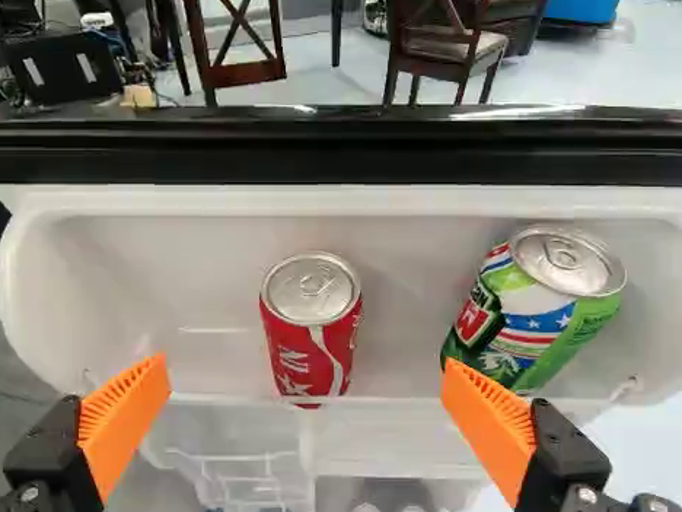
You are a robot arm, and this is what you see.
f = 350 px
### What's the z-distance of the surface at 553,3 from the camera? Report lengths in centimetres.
323.9 cm.

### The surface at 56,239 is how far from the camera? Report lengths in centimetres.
18.2 cm.

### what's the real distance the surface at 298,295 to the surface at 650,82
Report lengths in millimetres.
3497 mm.

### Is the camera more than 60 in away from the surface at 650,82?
Yes.

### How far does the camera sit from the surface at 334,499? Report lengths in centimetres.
55.5 cm.

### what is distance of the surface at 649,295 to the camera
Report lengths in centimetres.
21.5 cm.

